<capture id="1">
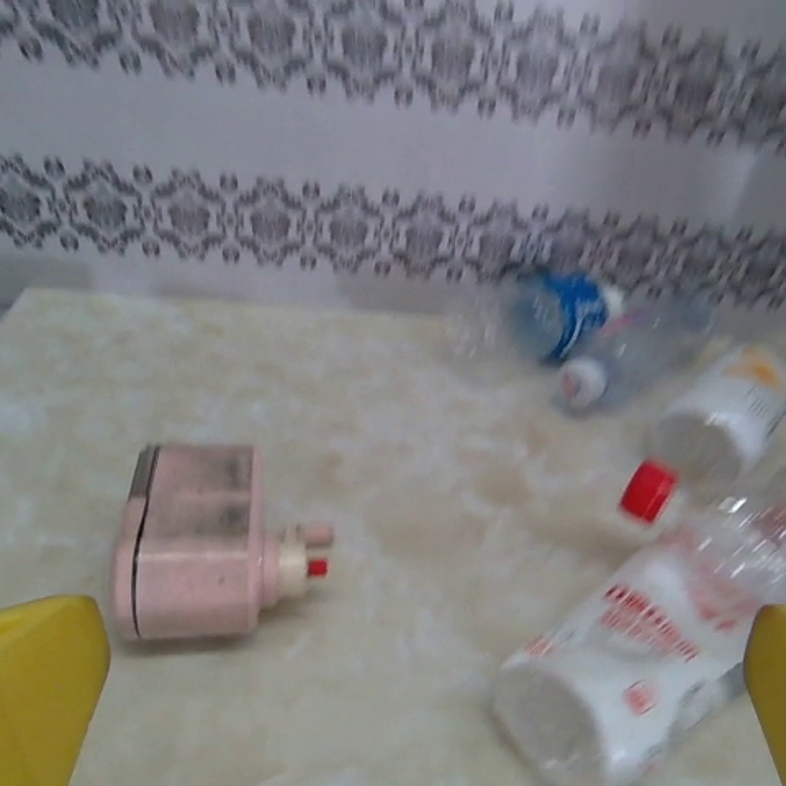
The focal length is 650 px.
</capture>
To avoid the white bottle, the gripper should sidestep left.
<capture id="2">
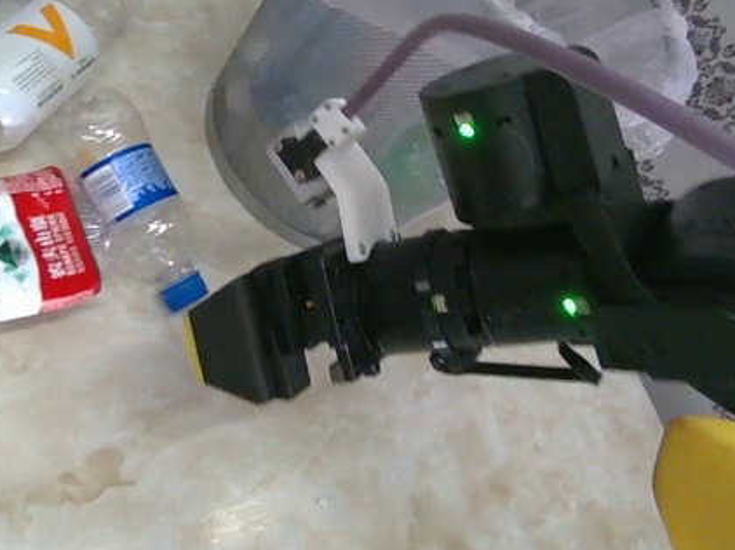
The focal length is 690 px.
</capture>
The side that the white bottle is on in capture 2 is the left.
